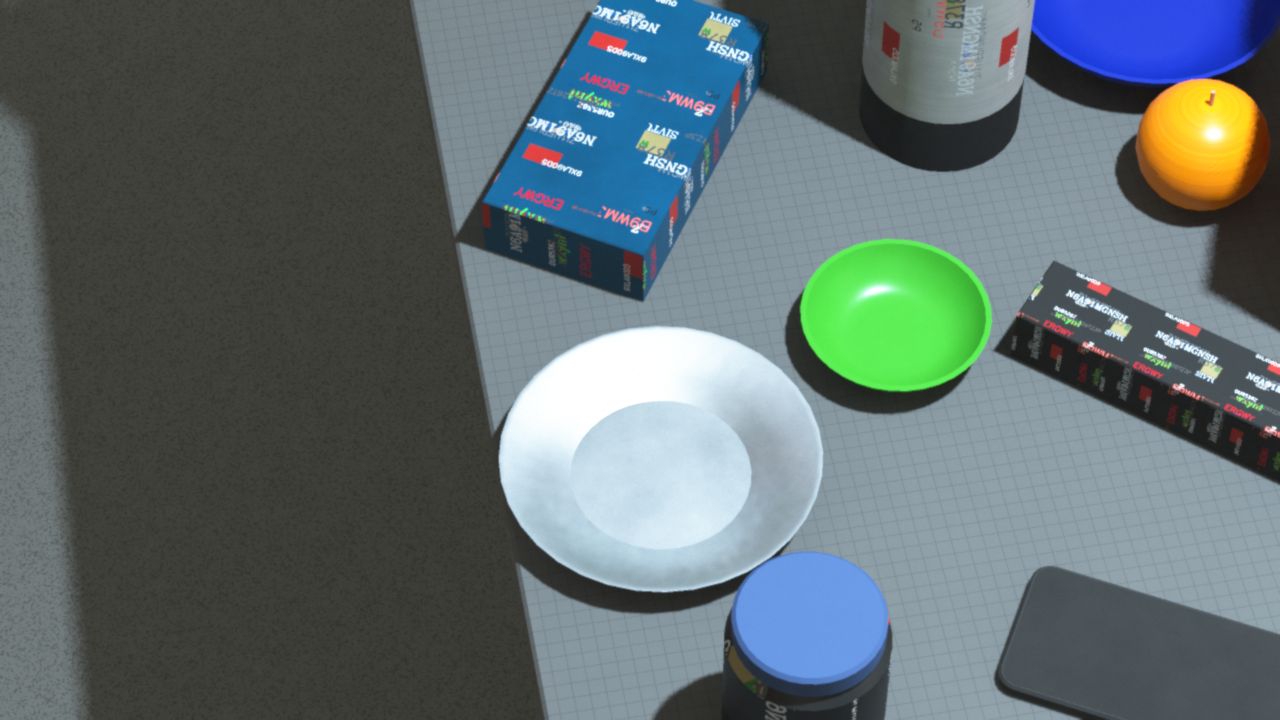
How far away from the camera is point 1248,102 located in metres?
1.774

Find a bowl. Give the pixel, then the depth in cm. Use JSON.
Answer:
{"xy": [896, 315], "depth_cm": 176.0}

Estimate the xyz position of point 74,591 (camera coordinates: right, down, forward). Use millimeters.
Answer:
(-422, 173, 2509)

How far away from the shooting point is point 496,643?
8.138 feet

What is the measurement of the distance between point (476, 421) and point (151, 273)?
0.991 feet

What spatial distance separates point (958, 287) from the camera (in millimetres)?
1757

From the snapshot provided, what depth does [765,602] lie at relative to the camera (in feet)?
5.019

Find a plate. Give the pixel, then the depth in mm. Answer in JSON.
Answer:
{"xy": [660, 459], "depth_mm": 1705}

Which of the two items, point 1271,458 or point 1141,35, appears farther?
point 1141,35

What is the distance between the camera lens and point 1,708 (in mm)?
2449

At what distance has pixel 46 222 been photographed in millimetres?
2720

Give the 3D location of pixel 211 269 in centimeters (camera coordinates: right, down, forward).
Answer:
(-34.3, -7.2, 269.1)

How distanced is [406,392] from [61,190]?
0.355m

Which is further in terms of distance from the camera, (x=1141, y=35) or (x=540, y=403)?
(x=1141, y=35)

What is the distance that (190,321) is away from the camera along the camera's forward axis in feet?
8.726

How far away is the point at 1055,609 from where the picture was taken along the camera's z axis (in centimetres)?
164.6

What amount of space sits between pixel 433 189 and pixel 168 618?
1.477 feet

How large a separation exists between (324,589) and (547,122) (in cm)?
79.9
